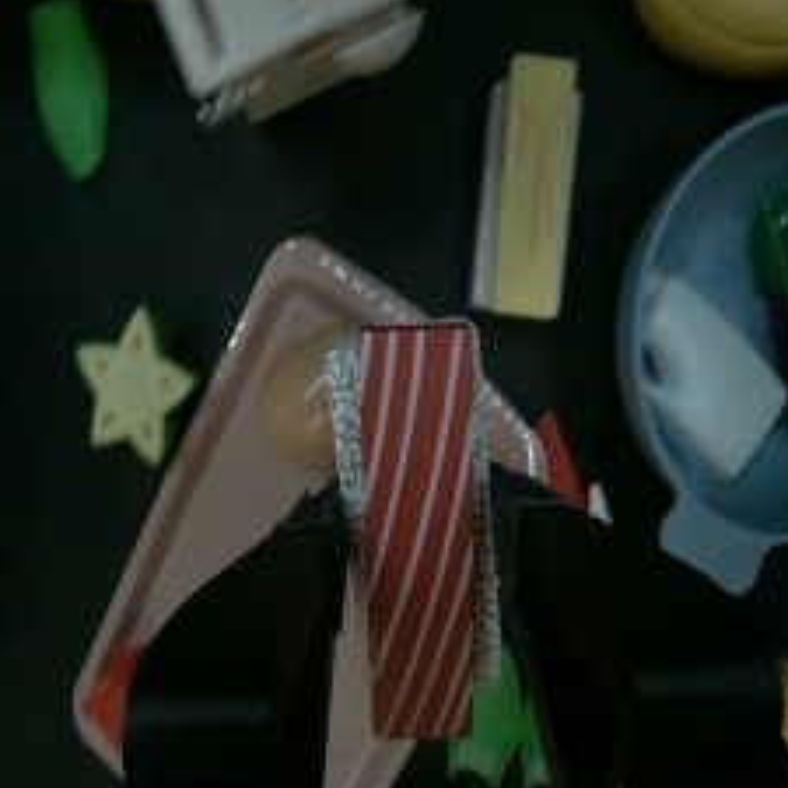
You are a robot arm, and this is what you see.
width (the tan block seen at [534, 180]) ... 0.036 m
lens-to-blue bowl seen at [754, 337] distance ... 0.241 m
